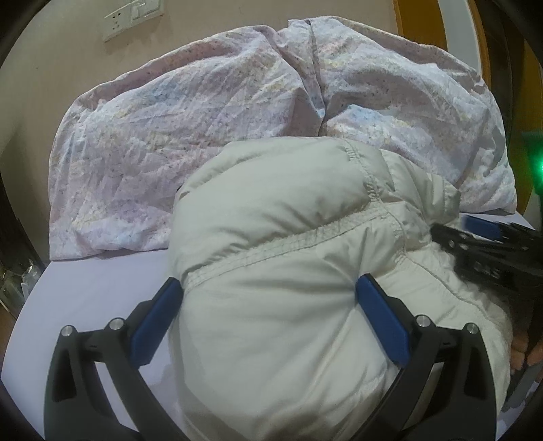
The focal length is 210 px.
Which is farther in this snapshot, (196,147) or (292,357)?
(196,147)

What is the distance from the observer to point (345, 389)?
63 millimetres

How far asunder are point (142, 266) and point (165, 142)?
16.7cm

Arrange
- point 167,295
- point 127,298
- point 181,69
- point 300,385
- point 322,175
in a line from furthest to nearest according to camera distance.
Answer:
1. point 181,69
2. point 127,298
3. point 322,175
4. point 167,295
5. point 300,385

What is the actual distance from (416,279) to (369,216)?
0.169ft

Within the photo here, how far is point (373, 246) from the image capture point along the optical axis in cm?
11.3

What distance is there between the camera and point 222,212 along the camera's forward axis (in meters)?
0.113

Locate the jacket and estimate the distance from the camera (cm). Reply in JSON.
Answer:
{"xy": [278, 210], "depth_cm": 10.9}

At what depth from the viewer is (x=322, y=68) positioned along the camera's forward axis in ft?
0.805

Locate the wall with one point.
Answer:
(51, 61)

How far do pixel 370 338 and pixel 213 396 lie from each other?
0.079 metres

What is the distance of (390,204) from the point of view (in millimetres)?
127

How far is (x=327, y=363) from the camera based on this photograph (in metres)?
0.076

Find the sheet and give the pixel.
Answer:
(85, 288)

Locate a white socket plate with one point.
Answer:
[134, 17]

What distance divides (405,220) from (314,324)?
9.2 centimetres

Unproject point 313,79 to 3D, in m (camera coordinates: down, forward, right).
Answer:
(-0.207, 0.250, 0.063)

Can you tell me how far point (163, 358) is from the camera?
13.5 cm

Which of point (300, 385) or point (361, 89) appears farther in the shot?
point (361, 89)

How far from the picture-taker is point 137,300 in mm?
192

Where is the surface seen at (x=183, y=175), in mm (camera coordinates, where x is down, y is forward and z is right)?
(-58, 241, -109)

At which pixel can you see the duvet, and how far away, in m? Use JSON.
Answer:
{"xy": [203, 118], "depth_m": 0.237}
